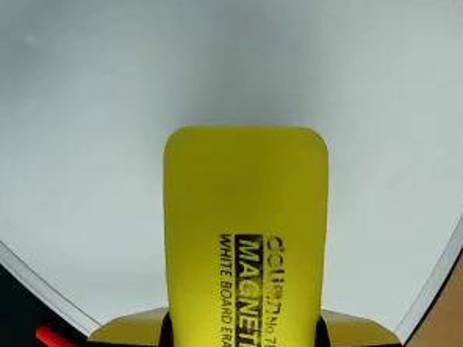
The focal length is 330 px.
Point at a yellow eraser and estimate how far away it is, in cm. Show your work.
Position in the image: (244, 275)
Edges: (166, 278), (323, 278)
Size in pixels = 323 − 166 = 157 px
Real size ≈ 4.6 cm
Distance = focal length × real size ÷ size in pixels = 330 × 4.6 ÷ 157 = 9.7 cm
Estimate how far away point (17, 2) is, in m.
0.23
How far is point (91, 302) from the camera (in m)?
0.22
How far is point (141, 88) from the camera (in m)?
0.23
